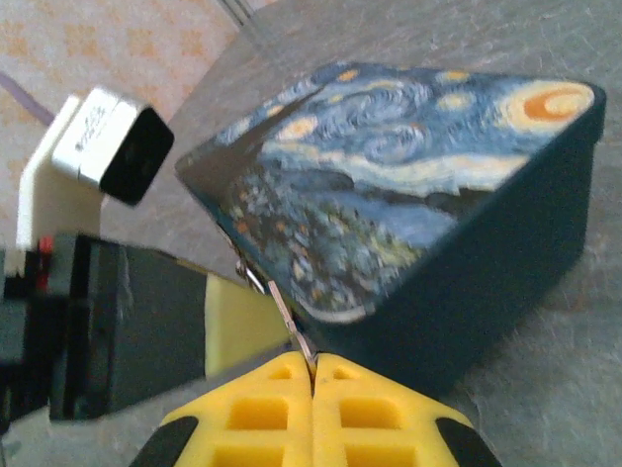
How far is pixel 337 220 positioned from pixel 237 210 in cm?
5.0

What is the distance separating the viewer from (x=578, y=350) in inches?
6.06

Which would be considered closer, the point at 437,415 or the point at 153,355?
the point at 437,415

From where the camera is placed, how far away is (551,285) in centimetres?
16.8

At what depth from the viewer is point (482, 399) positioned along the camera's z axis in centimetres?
16.5

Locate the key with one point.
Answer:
(285,314)

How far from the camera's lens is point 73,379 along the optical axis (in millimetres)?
134

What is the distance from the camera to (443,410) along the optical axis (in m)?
0.067

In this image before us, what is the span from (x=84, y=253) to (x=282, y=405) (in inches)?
4.27

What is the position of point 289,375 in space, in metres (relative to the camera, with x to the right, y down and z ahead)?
(-0.005, 0.030, 0.082)

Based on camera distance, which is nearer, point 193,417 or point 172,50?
point 193,417

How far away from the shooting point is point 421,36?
0.344 m

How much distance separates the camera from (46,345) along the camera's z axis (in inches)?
5.04

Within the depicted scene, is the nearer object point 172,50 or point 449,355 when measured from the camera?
point 449,355

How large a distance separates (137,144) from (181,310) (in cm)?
8.1

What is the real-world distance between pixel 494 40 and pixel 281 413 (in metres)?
0.312

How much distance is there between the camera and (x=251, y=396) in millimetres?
72

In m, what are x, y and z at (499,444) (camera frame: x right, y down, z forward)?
(0.075, 0.084, 0.153)
